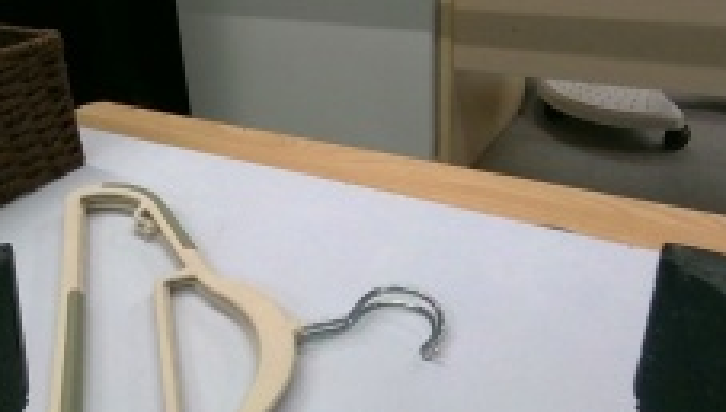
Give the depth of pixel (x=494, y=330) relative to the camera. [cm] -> The depth is 38.6 cm.
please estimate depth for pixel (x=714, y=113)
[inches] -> Roughly 82.3 in.
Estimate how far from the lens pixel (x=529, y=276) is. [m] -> It's about 0.428 m away.
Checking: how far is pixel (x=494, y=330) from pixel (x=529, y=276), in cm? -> About 5.6 cm, straight-line.
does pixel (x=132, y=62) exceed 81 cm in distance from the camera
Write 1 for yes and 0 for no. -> 1
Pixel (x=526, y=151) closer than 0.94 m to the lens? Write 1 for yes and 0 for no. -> 0
